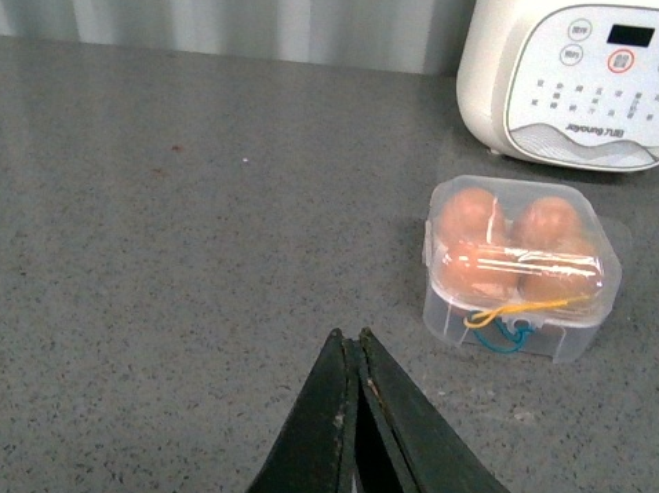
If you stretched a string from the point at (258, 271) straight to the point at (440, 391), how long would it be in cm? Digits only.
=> 14.0
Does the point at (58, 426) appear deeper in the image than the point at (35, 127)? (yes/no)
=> No
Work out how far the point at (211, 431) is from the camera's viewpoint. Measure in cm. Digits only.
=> 26.3
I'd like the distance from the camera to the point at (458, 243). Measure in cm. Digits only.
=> 31.5
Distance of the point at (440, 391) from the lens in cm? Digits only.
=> 29.8
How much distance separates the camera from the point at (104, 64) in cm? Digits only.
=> 67.9
